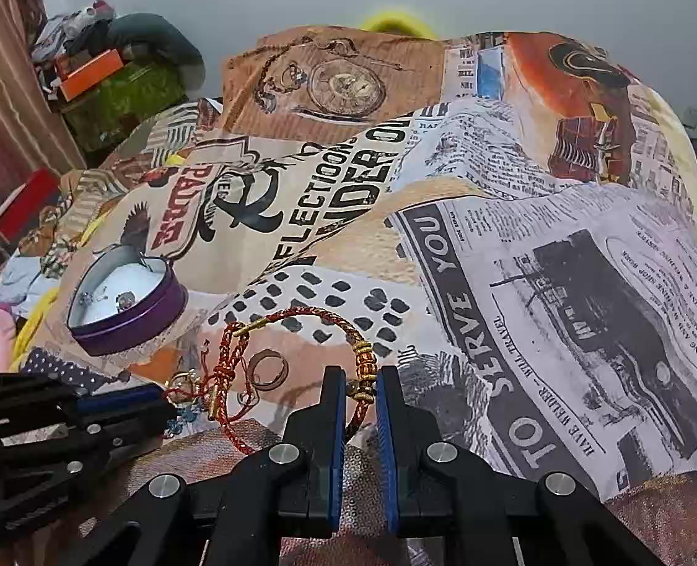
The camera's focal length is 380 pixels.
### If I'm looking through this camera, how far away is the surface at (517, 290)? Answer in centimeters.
Somewhere near 21.8 centimeters.

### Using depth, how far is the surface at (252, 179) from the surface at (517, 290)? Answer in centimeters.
It comes to 28.1 centimeters.

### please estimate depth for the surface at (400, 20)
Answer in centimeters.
Approximately 113.5 centimeters.

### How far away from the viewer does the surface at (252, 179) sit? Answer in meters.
0.378 meters or so.

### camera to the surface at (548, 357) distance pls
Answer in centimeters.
About 18.3 centimeters.

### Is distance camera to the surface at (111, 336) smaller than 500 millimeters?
yes

